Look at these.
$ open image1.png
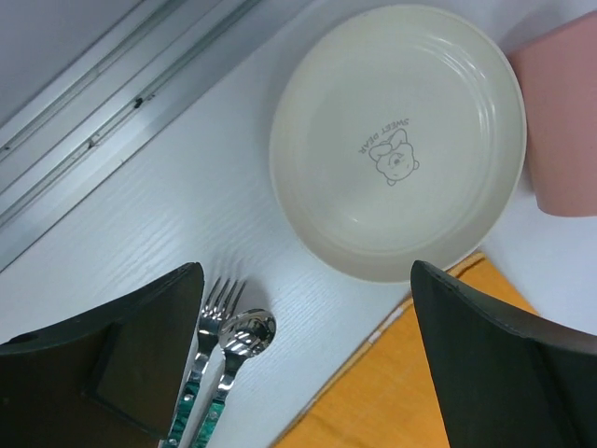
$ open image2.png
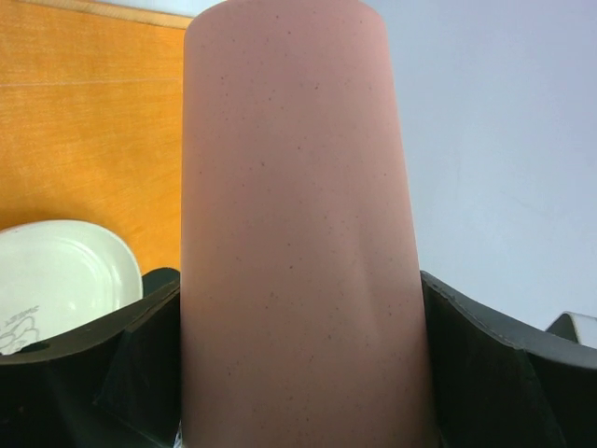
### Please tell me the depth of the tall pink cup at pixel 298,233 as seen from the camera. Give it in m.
0.085 meters.

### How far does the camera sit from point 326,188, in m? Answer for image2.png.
0.088 meters.

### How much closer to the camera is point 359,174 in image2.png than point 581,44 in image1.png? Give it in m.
0.141 meters.

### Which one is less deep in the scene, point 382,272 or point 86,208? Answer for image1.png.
Point 86,208.

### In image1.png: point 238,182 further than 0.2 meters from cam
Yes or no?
Yes.

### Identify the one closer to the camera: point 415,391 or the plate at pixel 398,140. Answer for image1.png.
The plate at pixel 398,140.

